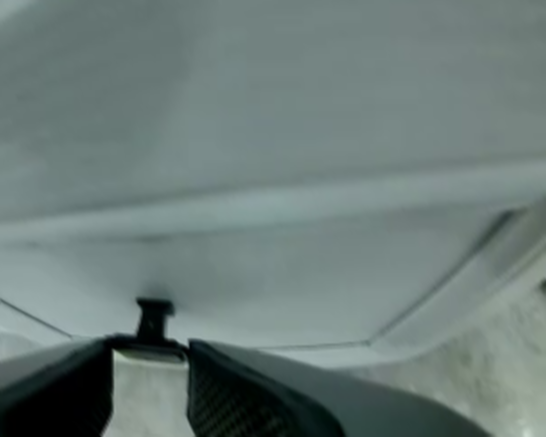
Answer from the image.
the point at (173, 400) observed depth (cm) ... 50
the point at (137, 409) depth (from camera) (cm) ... 48
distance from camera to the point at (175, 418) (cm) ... 48
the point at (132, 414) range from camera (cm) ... 47
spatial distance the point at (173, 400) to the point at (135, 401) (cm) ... 9
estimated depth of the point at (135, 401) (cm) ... 49
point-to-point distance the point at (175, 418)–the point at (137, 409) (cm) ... 9
